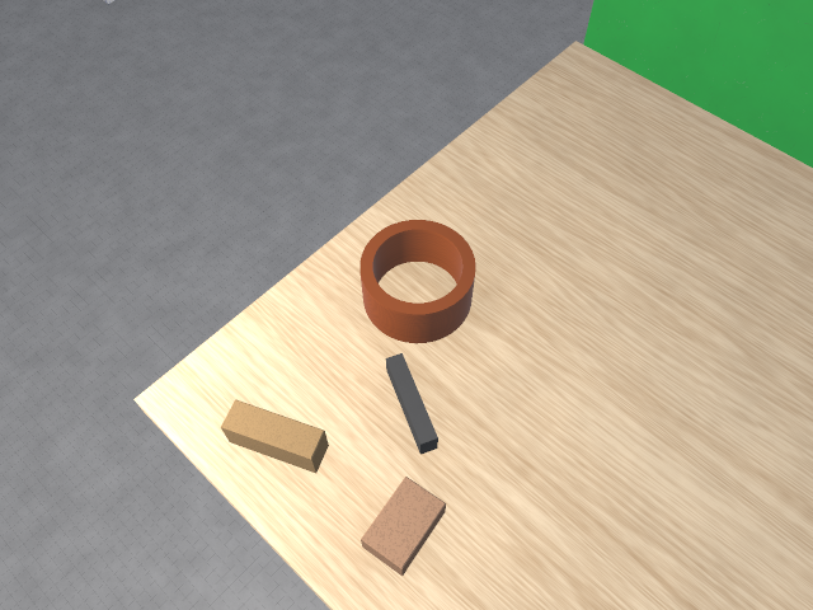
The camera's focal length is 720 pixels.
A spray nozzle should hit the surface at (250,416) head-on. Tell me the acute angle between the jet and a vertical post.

~0°

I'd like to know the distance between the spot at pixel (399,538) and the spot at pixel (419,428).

~85 mm

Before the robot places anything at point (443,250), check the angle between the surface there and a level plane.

~90°

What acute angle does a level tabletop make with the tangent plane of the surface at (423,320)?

~89°

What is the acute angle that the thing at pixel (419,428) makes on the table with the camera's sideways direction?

~69°

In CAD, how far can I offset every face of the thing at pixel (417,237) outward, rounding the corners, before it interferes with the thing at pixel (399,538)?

~126 mm

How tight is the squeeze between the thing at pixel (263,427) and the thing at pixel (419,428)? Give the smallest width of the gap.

~65 mm

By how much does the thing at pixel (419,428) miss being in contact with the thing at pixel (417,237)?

~22 mm

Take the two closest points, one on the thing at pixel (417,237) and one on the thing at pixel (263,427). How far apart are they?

~110 mm

